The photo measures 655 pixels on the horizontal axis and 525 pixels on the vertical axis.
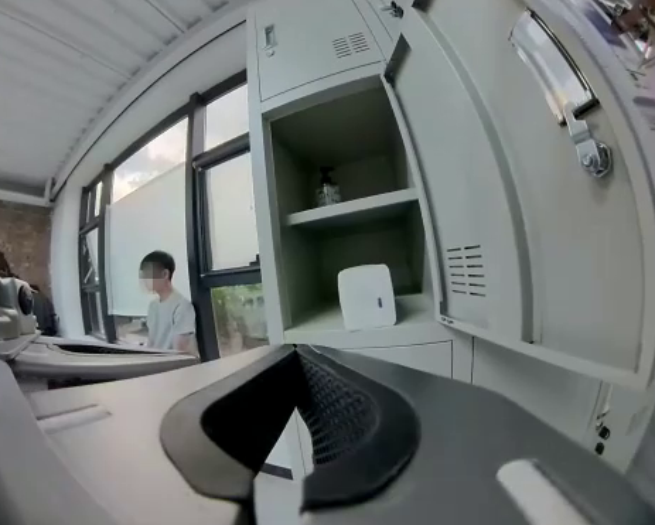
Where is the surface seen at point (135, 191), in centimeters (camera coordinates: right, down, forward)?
(-182.4, -63.6, 148.2)

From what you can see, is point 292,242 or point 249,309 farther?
point 249,309

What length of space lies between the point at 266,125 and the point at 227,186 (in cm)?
100.3

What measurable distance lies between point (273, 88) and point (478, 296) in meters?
0.48

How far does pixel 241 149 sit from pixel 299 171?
0.85m

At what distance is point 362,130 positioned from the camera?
18.81 inches

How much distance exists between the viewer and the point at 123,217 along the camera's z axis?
155.3 centimetres

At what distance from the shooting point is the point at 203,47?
87.8 cm

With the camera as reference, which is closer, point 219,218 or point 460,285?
point 460,285

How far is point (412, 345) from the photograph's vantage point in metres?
0.30

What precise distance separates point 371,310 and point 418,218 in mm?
221

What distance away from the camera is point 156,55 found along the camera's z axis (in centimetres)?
89.7

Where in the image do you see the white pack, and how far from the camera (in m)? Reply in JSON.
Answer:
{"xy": [367, 293], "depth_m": 0.314}

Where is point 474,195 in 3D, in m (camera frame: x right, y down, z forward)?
(0.154, -0.064, 0.196)

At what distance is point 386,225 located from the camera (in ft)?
2.18

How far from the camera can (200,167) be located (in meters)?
1.20

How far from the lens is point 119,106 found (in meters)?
1.08

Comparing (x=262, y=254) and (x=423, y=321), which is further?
(x=262, y=254)
